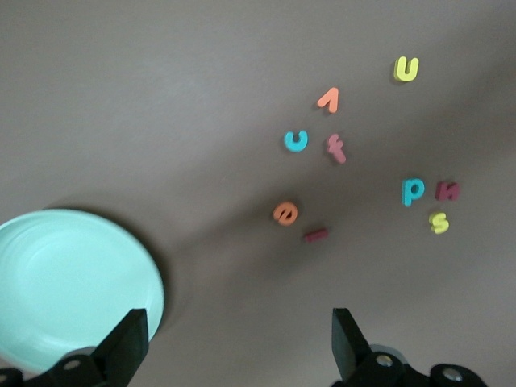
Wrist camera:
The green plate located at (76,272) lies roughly 26.7 centimetres from the fingertips.
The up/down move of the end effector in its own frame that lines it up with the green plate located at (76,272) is 3.7 centimetres down.
